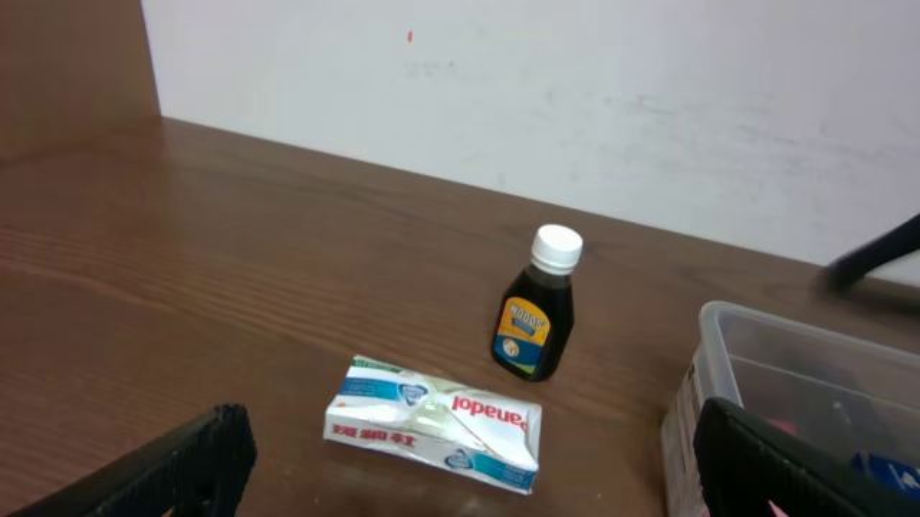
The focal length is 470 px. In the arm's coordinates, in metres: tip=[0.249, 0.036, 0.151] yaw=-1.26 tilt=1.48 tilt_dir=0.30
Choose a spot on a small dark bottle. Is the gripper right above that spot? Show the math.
Small dark bottle: at (535, 323)
Where the gripper would land: below the image
Offset right in the image ≈ 0.069 m
Offset up in the image ≈ 0.183 m
Image right, in the arm's axes = (cos(yaw), sin(yaw)) = (cos(-1.26), sin(-1.26)) = (0.306, -0.952)
Image up, in the arm's axes = (-sin(yaw), cos(yaw)) = (0.952, 0.306)
Move = offset right × image right + offset up × image up = 0.069 × (0.306, -0.952) + 0.183 × (0.952, 0.306) = (0.195, -0.010) m
New position = tip + move = (0.249, 0.036) + (0.195, -0.010) = (0.444, 0.026) m
Distance to move = √(0.195² + (-0.010)²) = 0.195 m
Lined up (within 0.02 m)? 0.195 ≥ 0.02, so no
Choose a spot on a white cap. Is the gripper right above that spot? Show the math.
White cap: at (554, 253)
Where the gripper would land: below the image
Offset right in the image ≈ 0.067 m
Offset up in the image ≈ 0.186 m
Image right, in the arm's axes = (cos(yaw), sin(yaw)) = (cos(-1.26), sin(-1.26)) = (0.306, -0.952)
Image up, in the arm's axes = (-sin(yaw), cos(yaw)) = (0.952, 0.306)
Move = offset right × image right + offset up × image up = 0.067 × (0.306, -0.952) + 0.186 × (0.952, 0.306) = (0.198, -0.007) m
New position = tip + move = (0.249, 0.036) + (0.198, -0.007) = (0.447, 0.029) m
Distance to move = √(0.198² + (-0.007)²) = 0.198 m
Lined up (within 0.02 m)? 0.198 ≥ 0.02, so no
